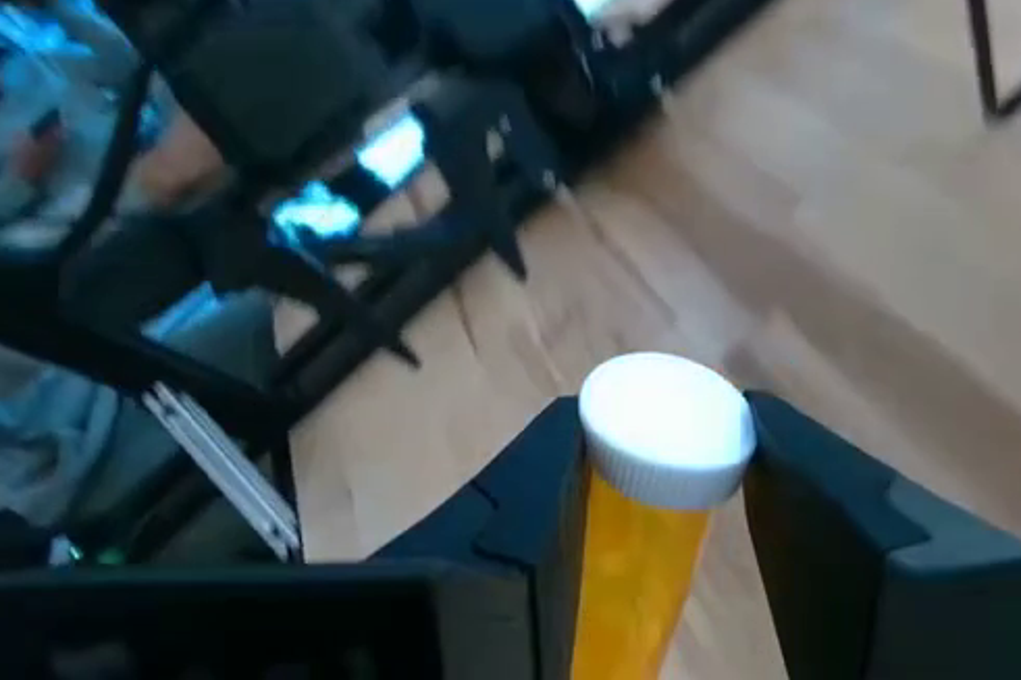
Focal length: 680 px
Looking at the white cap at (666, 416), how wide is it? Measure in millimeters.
Around 24 millimeters across.

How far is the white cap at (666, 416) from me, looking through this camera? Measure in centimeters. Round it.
9 centimeters.

